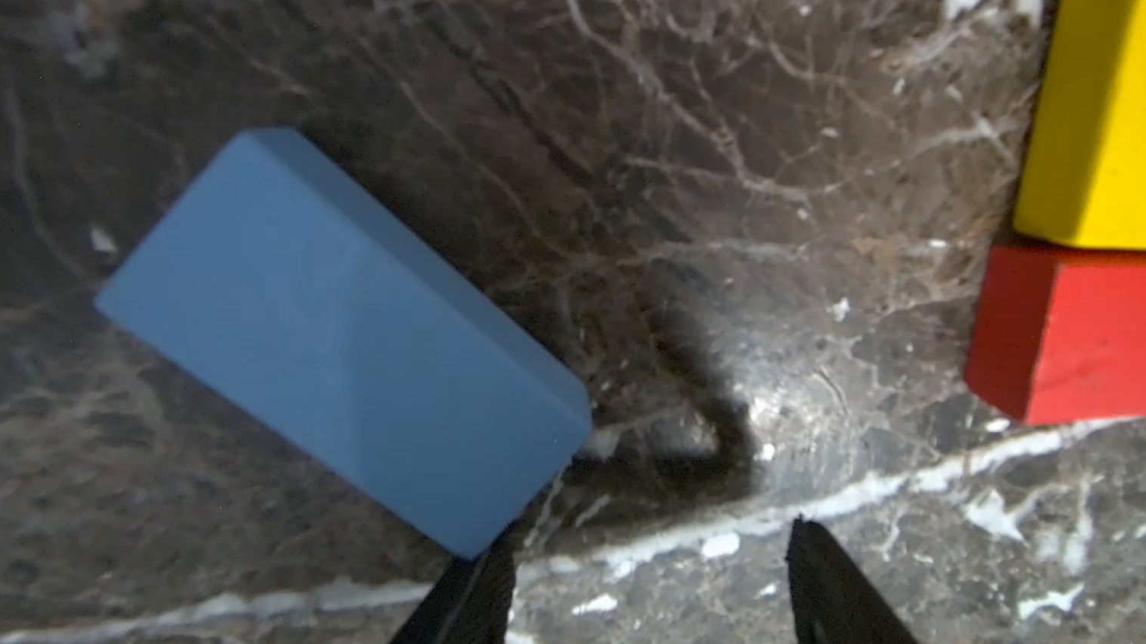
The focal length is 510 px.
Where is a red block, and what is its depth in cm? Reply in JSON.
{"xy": [1104, 334], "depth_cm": 9.3}
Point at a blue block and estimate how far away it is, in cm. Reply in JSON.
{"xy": [282, 290], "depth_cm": 6.7}
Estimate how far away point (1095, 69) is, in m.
0.086
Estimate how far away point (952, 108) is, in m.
0.094
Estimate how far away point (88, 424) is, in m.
0.079
